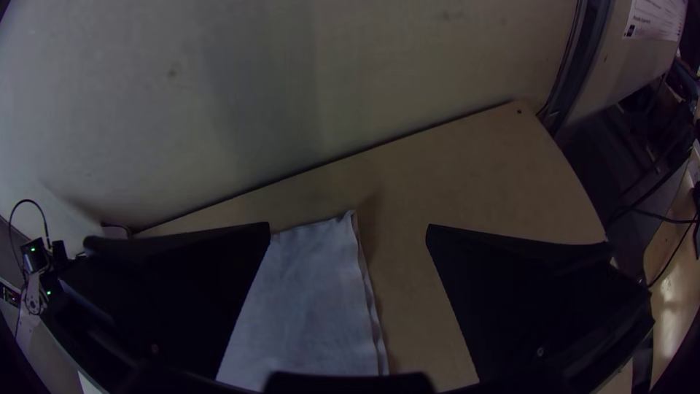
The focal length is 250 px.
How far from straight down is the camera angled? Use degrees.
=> 27
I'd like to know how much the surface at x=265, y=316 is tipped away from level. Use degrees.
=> 4
